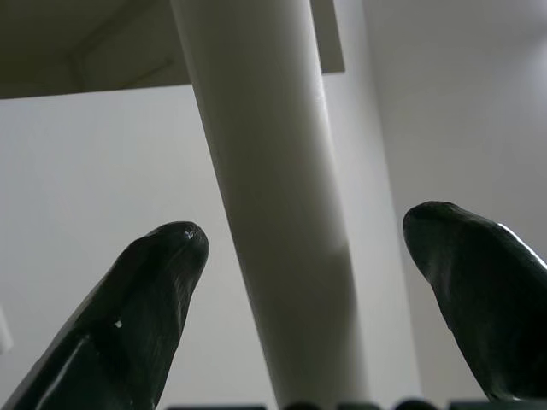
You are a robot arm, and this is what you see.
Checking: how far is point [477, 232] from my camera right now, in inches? 2.9 in
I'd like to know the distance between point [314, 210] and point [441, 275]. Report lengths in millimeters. 34 mm
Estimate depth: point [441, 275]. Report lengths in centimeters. 8.2 cm
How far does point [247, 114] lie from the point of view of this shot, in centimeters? 7.9 cm
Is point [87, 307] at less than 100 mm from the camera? yes
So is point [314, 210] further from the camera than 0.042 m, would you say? yes
